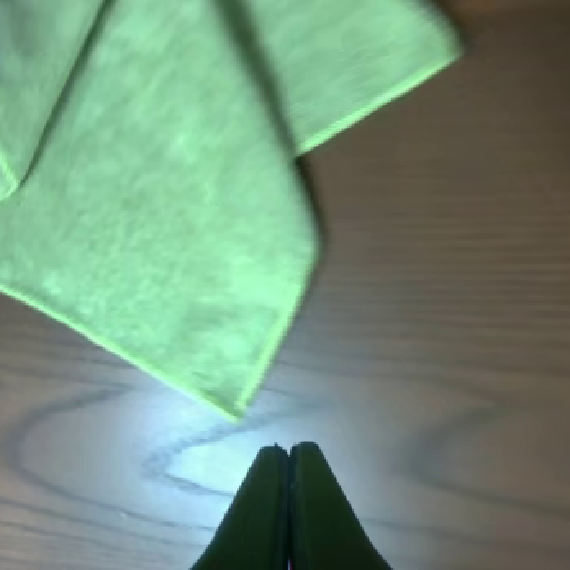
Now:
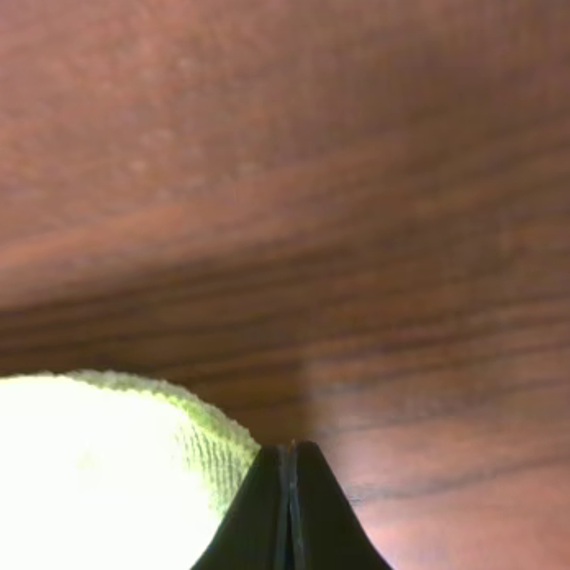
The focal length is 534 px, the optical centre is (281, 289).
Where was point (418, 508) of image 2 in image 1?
out of view
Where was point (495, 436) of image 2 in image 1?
out of view
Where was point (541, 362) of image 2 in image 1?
out of view
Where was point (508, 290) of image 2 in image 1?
out of view
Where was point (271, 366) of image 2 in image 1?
out of view
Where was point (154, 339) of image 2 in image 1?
out of view
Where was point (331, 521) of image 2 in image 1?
on the gripper
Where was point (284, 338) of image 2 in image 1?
out of view
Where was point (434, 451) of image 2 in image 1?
out of view
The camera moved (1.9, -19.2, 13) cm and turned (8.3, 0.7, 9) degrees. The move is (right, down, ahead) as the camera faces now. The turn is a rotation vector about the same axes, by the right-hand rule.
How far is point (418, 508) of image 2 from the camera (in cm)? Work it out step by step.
Same point in image 1: out of view, so can't triangulate
Depth by eye ≈ 12.9 cm
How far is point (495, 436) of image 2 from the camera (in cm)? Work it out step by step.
Same point in image 1: out of view, so can't triangulate
Depth by eye ≈ 12.6 cm
